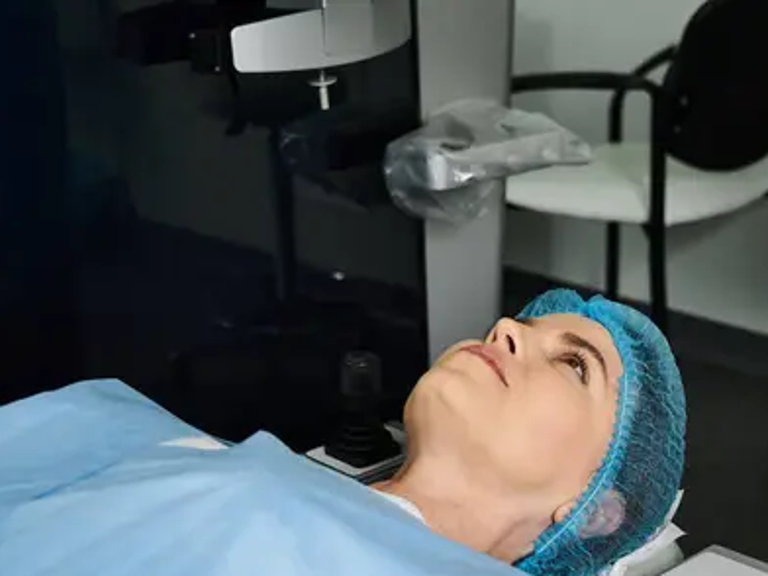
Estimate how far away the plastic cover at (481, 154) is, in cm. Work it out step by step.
Endpoints: (392, 201), (555, 120)
True size: about 21.7 cm
Size in pixels = sqrt((555 - 392)^2 + (201 - 120)^2) = 182 px
Focal length: about 1420 px
Depth = focal length * true size / size in pixels = 1420 * 21.7 / 182 = 169.3 cm
